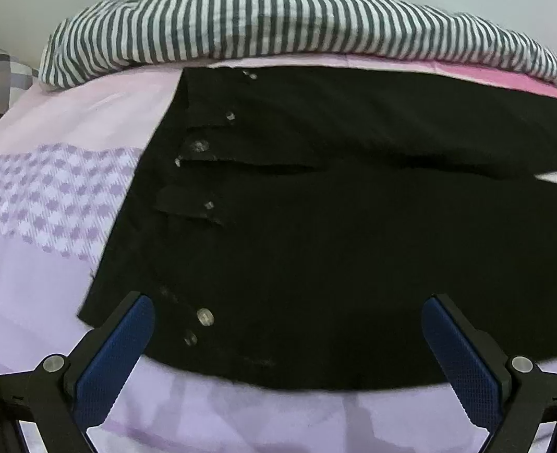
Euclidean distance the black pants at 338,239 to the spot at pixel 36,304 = 263 millimetres
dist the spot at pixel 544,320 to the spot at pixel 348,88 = 331 millimetres
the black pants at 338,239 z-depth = 240 millimetres
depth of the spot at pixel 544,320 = 189 millimetres
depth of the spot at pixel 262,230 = 245 millimetres
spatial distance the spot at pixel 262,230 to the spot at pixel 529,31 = 747 millimetres
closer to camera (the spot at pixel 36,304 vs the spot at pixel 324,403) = The spot at pixel 324,403
